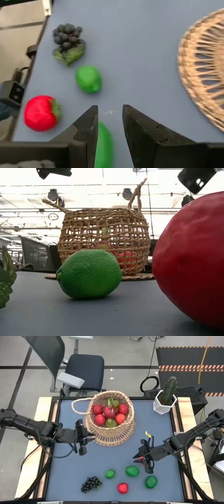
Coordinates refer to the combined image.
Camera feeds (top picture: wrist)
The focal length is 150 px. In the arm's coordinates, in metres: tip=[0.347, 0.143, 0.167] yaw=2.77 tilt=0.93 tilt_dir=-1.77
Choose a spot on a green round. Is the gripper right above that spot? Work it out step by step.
Green round: pixel (105, 142)
Spot straight below the gripper: (124, 148)
Error right in the image ~ -0.024 m
Error up in the image ~ 0.001 m
Image right, in the arm's axes = (cos(yaw), sin(yaw)) = (cos(2.77), sin(2.77)) = (-0.932, 0.363)
Image up, in the arm's axes = (-sin(yaw), cos(yaw)) = (-0.363, -0.932)
Move = error right * image right + error up * image up = -0.024 * (-0.932, 0.363) + 0.001 * (-0.363, -0.932) = (0.022, -0.010) m
New position = tip + move = (0.347, 0.143) + (0.022, -0.010) = (0.369, 0.133) m
Length of the move = sqrt(0.022**2 + (-0.010)**2) = 0.024 m
Lined up (within 0.02 m)? 0.024 >= 0.02, so no
